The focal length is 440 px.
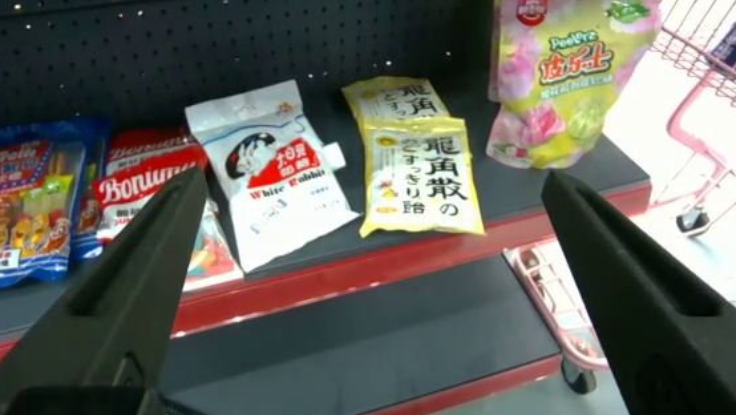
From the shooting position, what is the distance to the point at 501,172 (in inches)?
21.82

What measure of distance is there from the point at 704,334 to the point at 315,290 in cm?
40.5

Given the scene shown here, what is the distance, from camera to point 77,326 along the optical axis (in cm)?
7.2

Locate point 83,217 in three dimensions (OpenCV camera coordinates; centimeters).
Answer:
(-30.8, 1.1, 45.4)

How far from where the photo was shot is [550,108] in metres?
0.51

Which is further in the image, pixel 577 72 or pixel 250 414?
pixel 250 414

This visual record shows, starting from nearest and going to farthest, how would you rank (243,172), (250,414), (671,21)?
(243,172), (671,21), (250,414)

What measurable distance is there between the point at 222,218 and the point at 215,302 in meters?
0.09

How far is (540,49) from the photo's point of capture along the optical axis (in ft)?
1.56

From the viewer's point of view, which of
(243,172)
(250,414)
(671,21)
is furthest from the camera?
(250,414)

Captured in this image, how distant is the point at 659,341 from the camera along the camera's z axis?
8.4 centimetres

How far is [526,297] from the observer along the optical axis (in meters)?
0.87

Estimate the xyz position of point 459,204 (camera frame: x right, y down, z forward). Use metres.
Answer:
(0.099, -0.003, 0.482)

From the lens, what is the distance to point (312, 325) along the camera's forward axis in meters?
0.81

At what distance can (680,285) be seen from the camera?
91 millimetres

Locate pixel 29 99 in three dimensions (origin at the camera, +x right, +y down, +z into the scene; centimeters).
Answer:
(-41.5, -13.3, 50.9)

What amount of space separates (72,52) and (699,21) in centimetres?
74.3

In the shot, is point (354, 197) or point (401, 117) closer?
point (354, 197)

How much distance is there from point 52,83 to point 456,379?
2.460 ft

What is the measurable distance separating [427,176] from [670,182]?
0.85m

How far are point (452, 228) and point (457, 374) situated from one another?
419 mm

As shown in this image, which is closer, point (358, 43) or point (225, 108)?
point (225, 108)

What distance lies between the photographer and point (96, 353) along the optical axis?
0.07m
